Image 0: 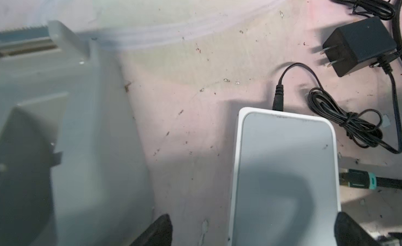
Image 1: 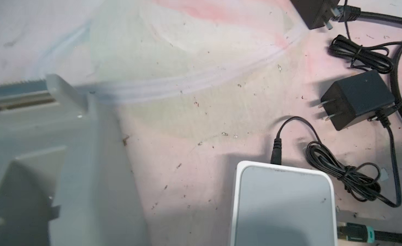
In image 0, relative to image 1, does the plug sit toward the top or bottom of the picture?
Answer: Top.
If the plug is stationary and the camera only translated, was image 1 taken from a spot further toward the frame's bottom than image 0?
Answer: No.
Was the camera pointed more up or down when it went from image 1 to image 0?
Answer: Down.
